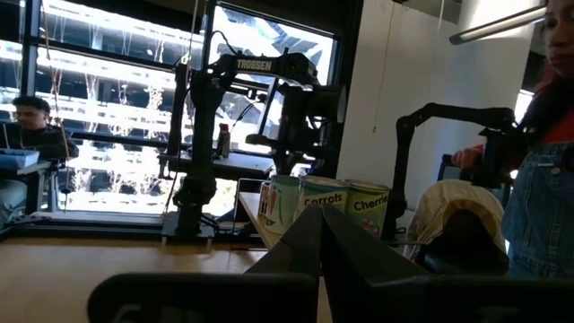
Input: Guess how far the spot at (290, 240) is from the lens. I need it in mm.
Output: roughly 74 millimetres
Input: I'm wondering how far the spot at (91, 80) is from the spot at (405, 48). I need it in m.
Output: roughly 2.891 metres
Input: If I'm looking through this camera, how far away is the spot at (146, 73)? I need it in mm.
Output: roughly 2664 millimetres
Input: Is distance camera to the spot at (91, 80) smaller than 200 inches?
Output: yep
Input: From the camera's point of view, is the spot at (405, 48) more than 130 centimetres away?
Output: yep
